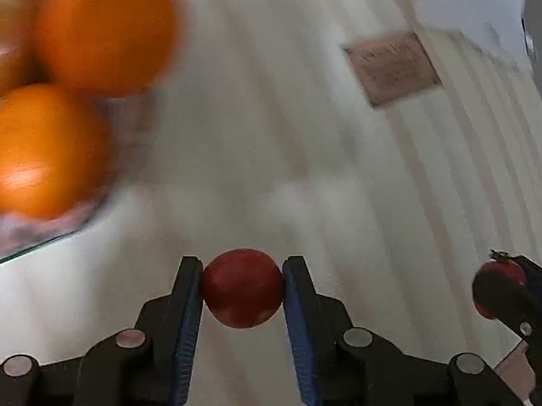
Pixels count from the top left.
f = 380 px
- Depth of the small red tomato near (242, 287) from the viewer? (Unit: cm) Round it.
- Roughly 11cm.
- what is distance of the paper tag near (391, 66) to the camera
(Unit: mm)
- About 252mm from the camera.
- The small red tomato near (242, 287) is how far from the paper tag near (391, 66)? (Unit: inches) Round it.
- Looks like 8in.
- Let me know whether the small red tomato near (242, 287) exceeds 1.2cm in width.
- Yes
